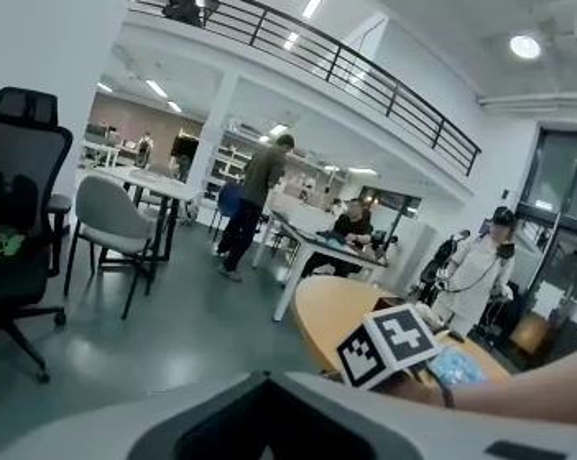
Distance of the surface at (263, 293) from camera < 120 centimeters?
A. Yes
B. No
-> B
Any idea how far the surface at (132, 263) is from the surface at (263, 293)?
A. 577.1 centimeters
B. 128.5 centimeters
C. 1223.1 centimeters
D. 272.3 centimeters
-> B
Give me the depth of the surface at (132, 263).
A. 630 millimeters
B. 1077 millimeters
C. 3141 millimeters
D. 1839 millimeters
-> D
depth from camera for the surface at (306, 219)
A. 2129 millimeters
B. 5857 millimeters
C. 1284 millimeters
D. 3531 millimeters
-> A
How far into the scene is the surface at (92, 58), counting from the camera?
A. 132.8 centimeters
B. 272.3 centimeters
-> A
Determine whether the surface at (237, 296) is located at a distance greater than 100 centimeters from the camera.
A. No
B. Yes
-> B
